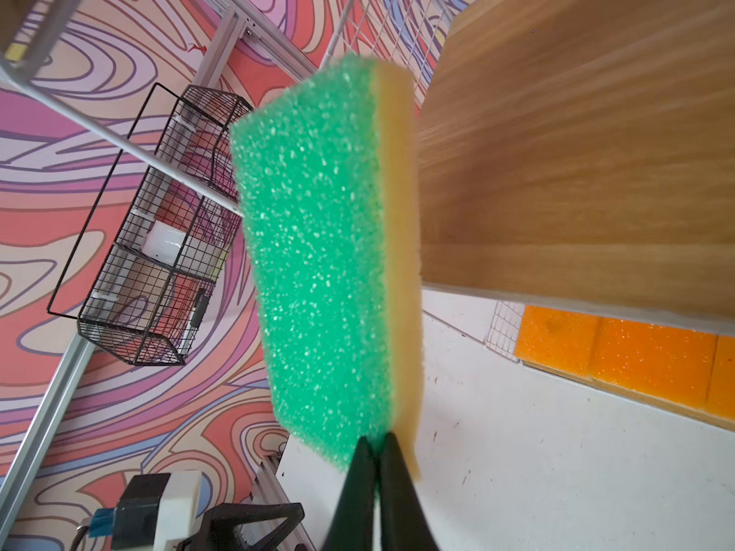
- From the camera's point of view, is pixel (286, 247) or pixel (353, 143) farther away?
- Pixel (286, 247).
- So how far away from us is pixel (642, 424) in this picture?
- 25.4 cm.
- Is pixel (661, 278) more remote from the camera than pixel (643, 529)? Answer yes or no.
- No.
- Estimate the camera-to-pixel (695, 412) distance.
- 22.1 cm.
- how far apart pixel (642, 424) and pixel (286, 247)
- 32.2 cm.
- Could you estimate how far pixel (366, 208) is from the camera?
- 8.2 cm.
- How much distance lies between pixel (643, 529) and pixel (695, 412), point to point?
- 9.4 cm.
